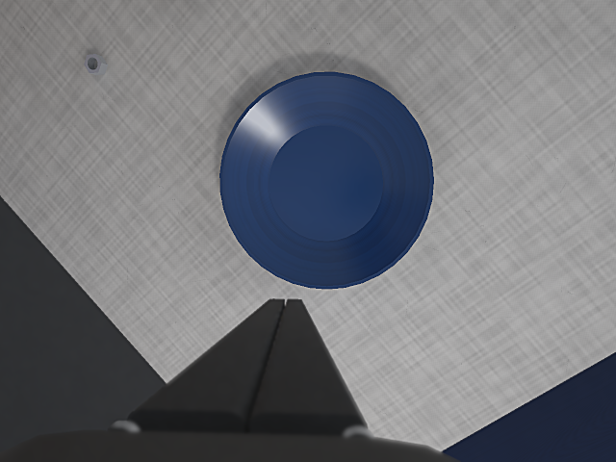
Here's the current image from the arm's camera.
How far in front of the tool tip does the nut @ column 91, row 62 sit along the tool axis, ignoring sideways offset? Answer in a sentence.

Moving straight along its axis, the tool tip reaches the level of the nut @ column 91, row 62 after 23.2 centimetres.

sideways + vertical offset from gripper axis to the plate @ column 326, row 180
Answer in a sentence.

Centering the claw on the plate @ column 326, row 180 means moving it 2.2 centimetres right and 3.1 centimetres up.

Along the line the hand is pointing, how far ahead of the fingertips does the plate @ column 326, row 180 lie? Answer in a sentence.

Along the tool axis, the plate @ column 326, row 180 sits beyond the tool tip by 19.3 centimetres.

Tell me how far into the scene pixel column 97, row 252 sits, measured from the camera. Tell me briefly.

Pixel column 97, row 252 sits 38.2 centimetres from the camera.

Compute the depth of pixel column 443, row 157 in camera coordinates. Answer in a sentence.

From the lens, pixel column 443, row 157 is about 30.5 centimetres away.

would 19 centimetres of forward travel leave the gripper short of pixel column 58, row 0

Yep

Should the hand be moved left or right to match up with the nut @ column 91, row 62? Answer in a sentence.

With respect to the fingers, the nut @ column 91, row 62 is located on the left.

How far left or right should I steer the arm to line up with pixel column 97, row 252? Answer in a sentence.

Seen from the wrist camera, pixel column 97, row 252 is offset from the fingertips by 21.5 centimetres left.

